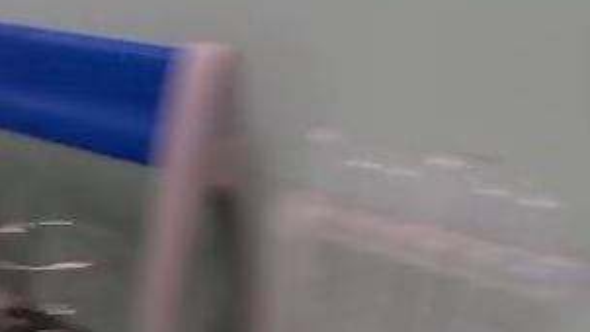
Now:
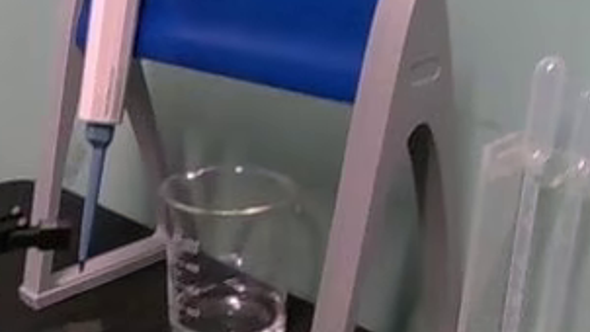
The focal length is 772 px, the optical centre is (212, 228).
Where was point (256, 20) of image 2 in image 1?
[75, 88]
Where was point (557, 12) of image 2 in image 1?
[339, 89]
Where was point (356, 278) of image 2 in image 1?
[173, 328]
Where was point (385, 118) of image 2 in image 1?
[195, 182]
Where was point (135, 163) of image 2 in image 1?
out of view
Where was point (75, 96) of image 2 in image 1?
out of view
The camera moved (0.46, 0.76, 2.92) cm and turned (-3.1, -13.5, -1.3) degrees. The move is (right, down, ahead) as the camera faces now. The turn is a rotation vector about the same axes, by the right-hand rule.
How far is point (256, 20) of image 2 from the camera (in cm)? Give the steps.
In image 1: (75, 88)
Lens distortion: small
Without the rotation = (75, 88) rotated by (3.1, 13.5, 1.3) degrees = (262, 45)
Disparity in y = 45 - 20 = 25 px
Pixels from centre = 45 - 228 = -183 px
Depth = (focal length · move down - pixels from centre · move ahead) / disparity = (772 · 0.76 - (-183) · 2.92) / 25 = (586.72 - (-534.36)) / 25 = 1121.08 / 25 = 44.8 cm
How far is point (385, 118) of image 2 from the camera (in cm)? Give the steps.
In image 1: (195, 182)
Lens distortion: small
Without the rotation = (195, 182) rotated by (3.1, 13.5, 1.3) degrees = (381, 140)
Disparity in y = 140 - 118 = 22 px
Pixels from centre = 140 - 228 = -88 px
Depth = (focal length · move down - pixels from centre · move ahead) / disparity = (772 · 0.76 - (-88) · 2.92) / 22 = (586.72 - (-256.96)) / 22 = 843.68 / 22 = 38.3 cm
